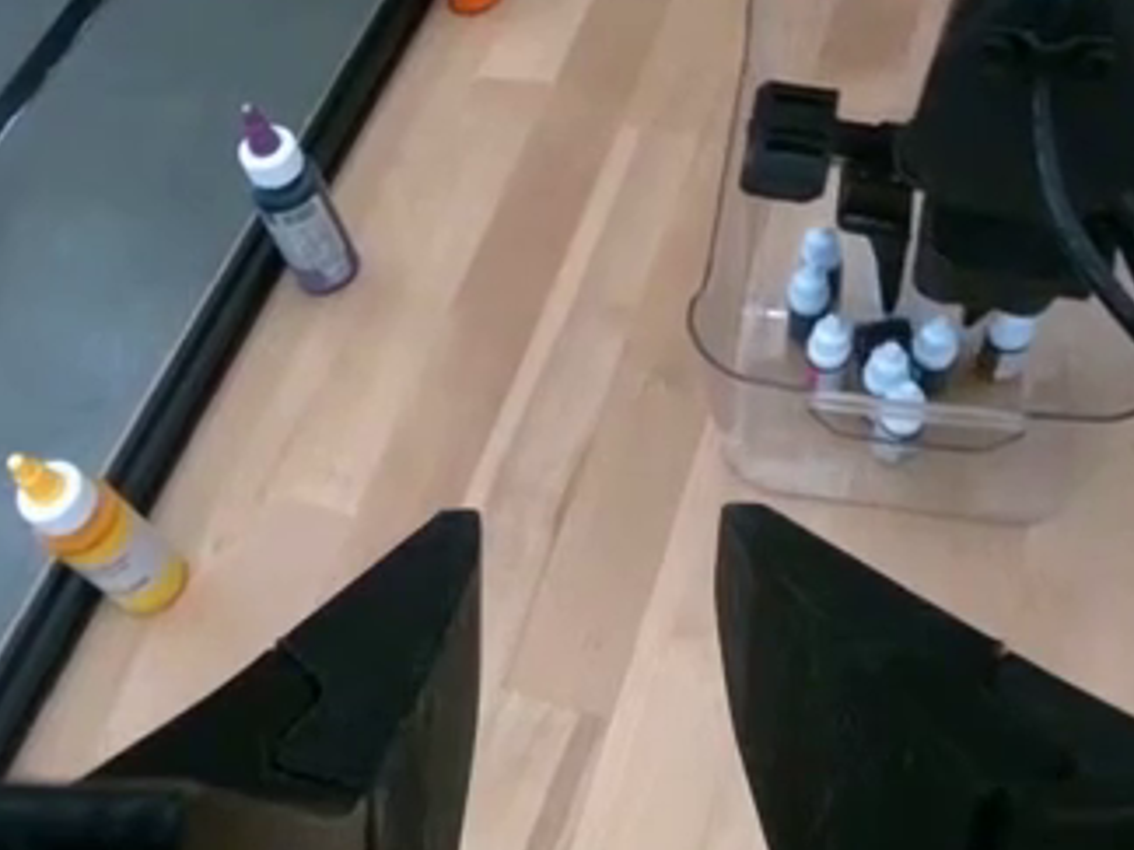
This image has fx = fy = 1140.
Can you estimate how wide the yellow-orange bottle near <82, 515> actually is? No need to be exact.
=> 3 centimeters
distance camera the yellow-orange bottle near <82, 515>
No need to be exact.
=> 45 centimeters
